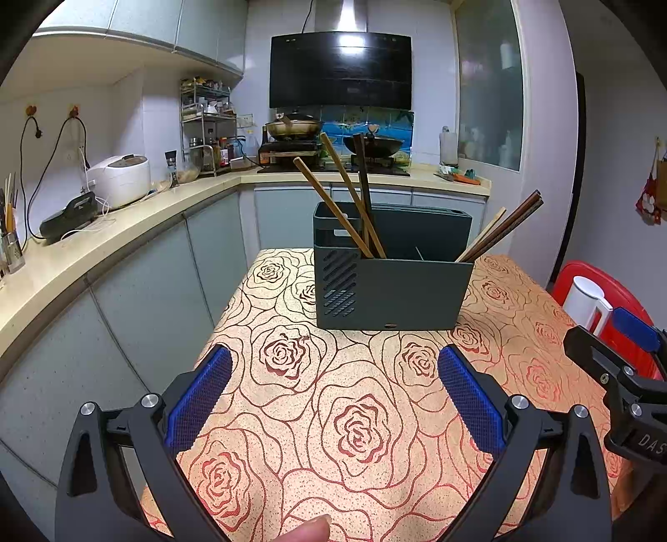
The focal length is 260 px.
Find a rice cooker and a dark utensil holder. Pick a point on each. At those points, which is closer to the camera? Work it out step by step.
Rice cooker: at (121, 179), depth ≈ 66.3 cm
Dark utensil holder: at (413, 290), depth ≈ 32.0 cm
Comparison: 32.0 < 66.3
Closer: dark utensil holder
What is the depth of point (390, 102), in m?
1.22
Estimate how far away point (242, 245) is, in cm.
124.4
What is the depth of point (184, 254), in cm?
75.1
